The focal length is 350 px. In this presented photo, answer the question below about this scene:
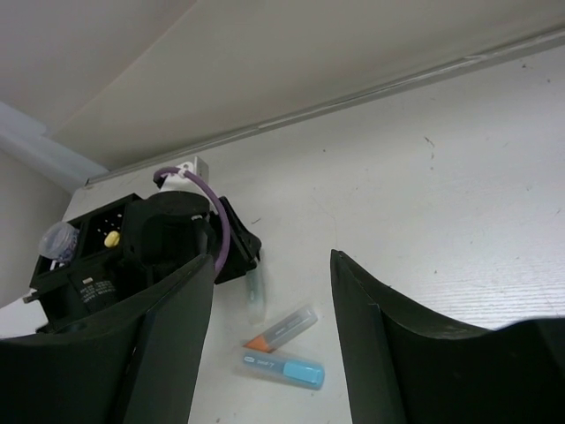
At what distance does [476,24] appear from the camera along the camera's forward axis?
52.8cm

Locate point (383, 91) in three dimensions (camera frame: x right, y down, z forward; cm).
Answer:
(17.2, -21.3, 60.0)

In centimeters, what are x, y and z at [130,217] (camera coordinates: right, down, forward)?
(-13.4, 0.3, 30.3)

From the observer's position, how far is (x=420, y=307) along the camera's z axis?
3.38 inches

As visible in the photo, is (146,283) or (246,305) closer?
(146,283)

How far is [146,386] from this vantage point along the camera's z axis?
0.253 ft

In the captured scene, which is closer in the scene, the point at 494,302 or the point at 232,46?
the point at 494,302

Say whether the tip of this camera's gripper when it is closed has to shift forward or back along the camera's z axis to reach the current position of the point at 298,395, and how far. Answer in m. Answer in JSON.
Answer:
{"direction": "forward", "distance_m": 0.255}

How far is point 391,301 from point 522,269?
367 millimetres

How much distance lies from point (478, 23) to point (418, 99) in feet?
0.45

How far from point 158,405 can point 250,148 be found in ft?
2.02

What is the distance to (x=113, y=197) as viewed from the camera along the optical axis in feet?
2.60

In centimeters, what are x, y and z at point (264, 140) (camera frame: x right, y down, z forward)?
(-3.8, -14.3, 66.9)

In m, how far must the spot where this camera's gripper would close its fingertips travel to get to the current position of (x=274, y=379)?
0.33

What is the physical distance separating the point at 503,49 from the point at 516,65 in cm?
4.7

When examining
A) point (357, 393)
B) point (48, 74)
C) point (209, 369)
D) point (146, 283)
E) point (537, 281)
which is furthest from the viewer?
point (48, 74)

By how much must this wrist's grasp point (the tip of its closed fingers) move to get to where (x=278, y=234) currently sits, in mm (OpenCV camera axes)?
(-4, 11, 388)

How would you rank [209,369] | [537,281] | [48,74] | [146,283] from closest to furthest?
[146,283] → [537,281] → [209,369] → [48,74]

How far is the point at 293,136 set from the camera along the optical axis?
639mm

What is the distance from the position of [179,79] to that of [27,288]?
0.61 metres

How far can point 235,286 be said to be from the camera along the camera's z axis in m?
0.52

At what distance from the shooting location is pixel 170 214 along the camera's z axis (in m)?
0.30

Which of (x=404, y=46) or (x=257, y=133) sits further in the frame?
(x=257, y=133)

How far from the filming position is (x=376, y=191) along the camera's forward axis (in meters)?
0.50

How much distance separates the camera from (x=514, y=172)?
43.1 centimetres

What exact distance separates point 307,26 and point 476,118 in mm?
286

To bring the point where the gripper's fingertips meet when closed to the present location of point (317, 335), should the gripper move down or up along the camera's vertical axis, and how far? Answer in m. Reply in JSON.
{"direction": "down", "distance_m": 0.130}
